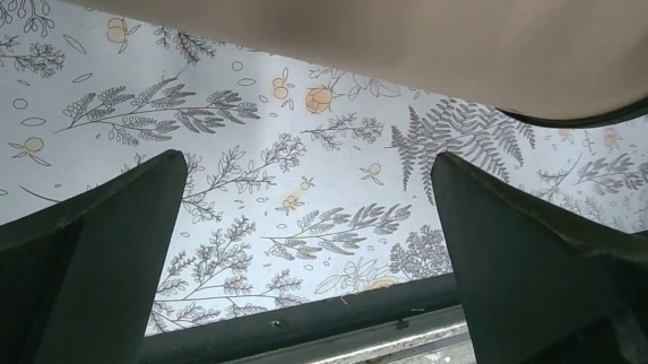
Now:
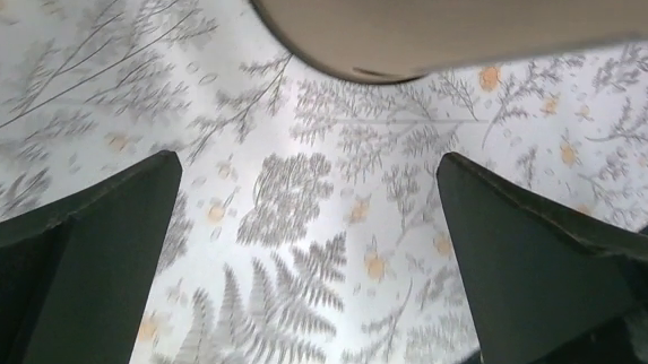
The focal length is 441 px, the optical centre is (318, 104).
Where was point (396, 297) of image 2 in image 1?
[567, 162]
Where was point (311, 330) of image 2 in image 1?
[509, 153]
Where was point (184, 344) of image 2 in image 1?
[432, 110]
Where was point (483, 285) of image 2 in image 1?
on the gripper
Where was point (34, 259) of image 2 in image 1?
on the gripper
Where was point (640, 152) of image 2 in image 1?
out of view
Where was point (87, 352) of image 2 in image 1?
on the gripper
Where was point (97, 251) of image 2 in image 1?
on the gripper
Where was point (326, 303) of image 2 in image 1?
[525, 136]
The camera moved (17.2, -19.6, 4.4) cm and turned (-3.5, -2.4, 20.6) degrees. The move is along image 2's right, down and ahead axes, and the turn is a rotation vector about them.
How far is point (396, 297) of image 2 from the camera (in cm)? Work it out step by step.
Match in image 1: (567, 162)
Lens distortion: small
Corrected for the turn = (567, 162) rotated by (3.5, 2.4, -20.6) degrees = (591, 40)
Shift in y = 40 - 297 = -257 px
Pixels from centre = 40 - 104 = -64 px
Depth = (focal length × move down - pixels from centre × move ahead) / shift = (441 × (-19.6) - (-64) × 4.4) / (-257) = (-8643.6 - (-281.6)) / (-257) = -8362 / (-257) = 32.5 cm
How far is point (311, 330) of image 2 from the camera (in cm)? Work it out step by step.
Match in image 1: (509, 153)
Lens distortion: small
Corrected for the turn = (509, 153) rotated by (3.5, 2.4, -20.6) degrees = (531, 52)
Shift in y = 52 - 330 = -278 px
Pixels from centre = 52 - 104 = -52 px
Depth = (focal length × move down - pixels from centre × move ahead) / shift = (441 × (-19.6) - (-52) × 4.4) / (-278) = (-8643.6 - (-228.8)) / (-278) = -8414.8 / (-278) = 30.3 cm
